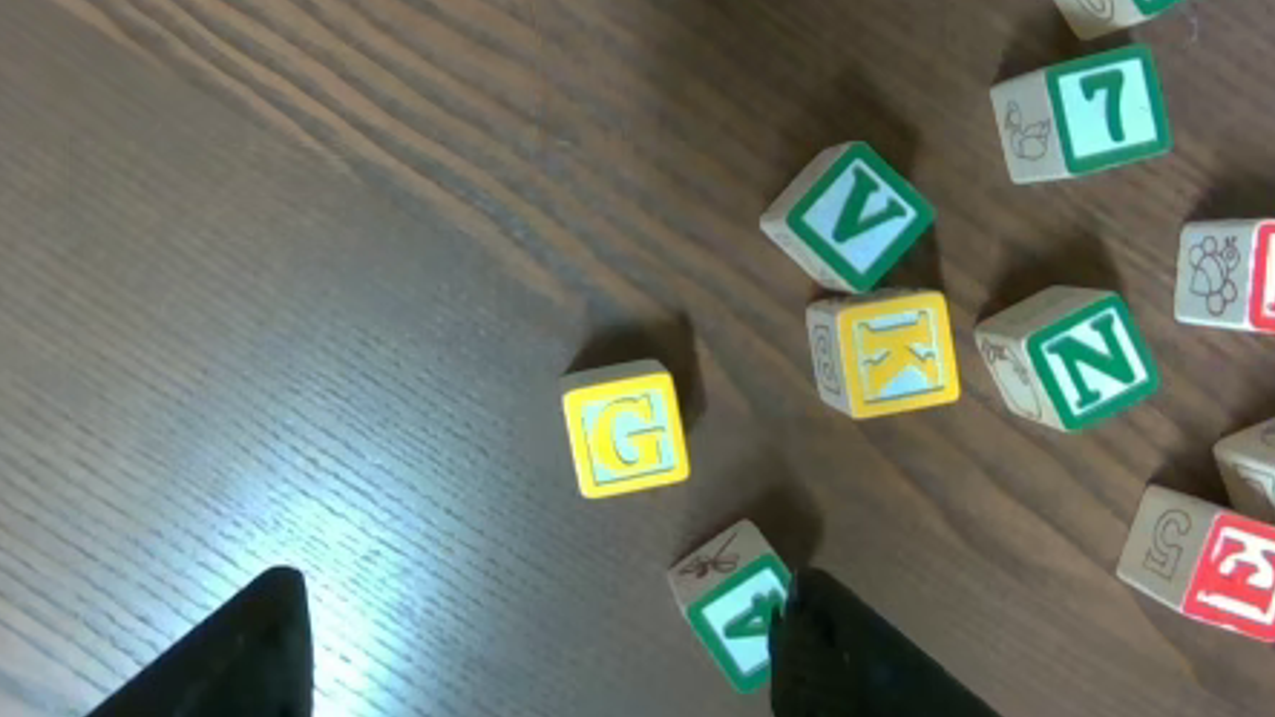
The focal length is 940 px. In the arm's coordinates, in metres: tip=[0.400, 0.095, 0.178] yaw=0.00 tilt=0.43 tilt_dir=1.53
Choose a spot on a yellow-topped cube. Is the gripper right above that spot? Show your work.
Yellow-topped cube: pixel (623, 410)
Where the gripper would land: (519, 390)
Offset right in the picture ≈ 0.028 m
Offset up in the picture ≈ -0.001 m
Picture right, in the arm's axes = (cos(yaw), sin(yaw)) = (cos(0.00), sin(0.00)) = (1.000, 0.000)
Picture up, in the arm's axes = (-sin(yaw), cos(yaw)) = (0.000, 1.000)
Move = offset right × picture right + offset up × picture up = 0.028 × (1.000, 0.000) + (-0.001) × (0.000, 1.000) = (0.028, -0.001) m
Goal = tip + move = (0.400, 0.095) + (0.028, -0.001) = (0.428, 0.094) m
Length of the move = √(0.028² + (-0.001)²) = 0.028 m
Lined up (within 0.02 m)? 0.028 ≥ 0.02, so no
